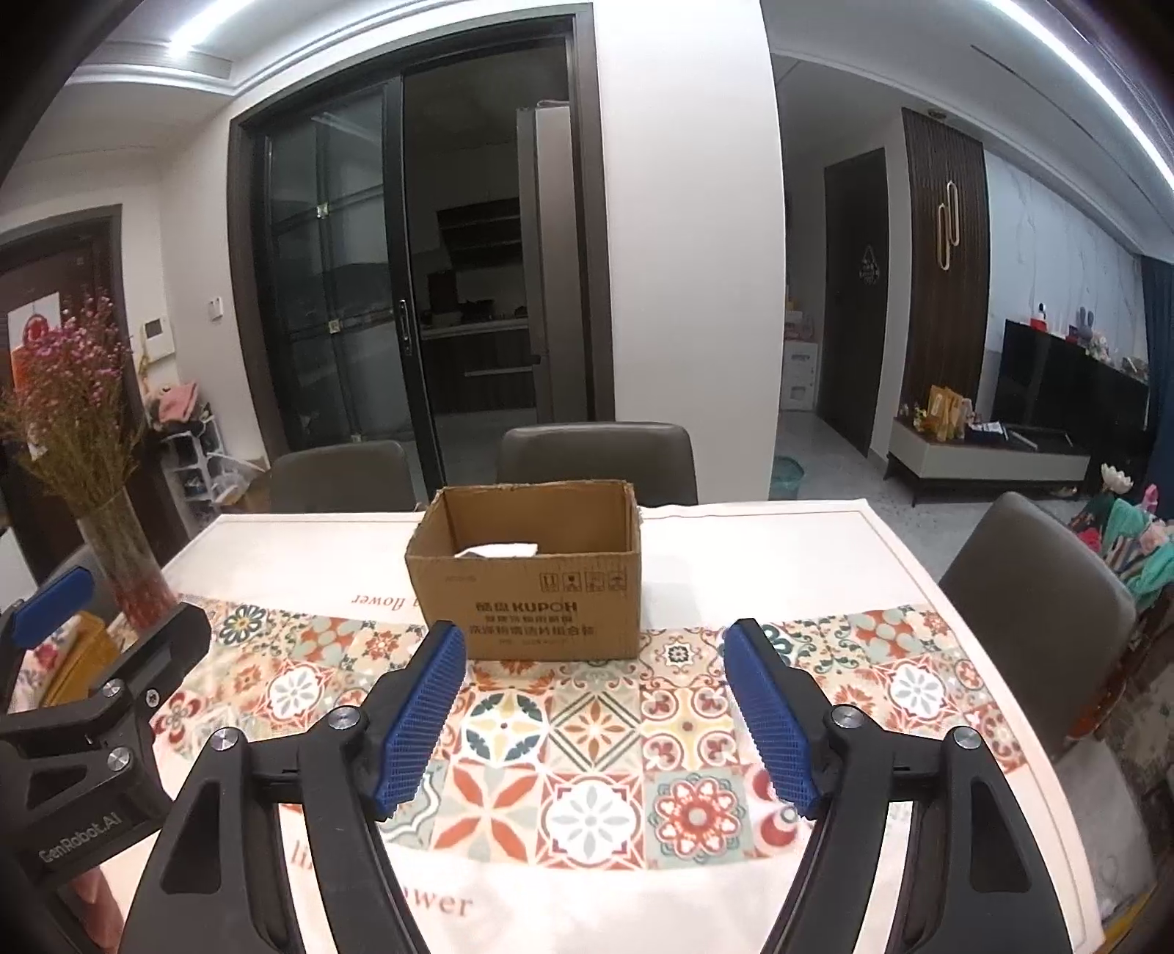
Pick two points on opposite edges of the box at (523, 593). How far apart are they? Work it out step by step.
Physical size ≈ 20.1 cm
Edge pixels: (521, 484), (525, 659)
Size in pixels = √((525 - 521)² + (659 - 484)²) = 175 px
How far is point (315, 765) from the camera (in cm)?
6.0
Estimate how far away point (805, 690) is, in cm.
8.4
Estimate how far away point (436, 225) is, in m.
2.936
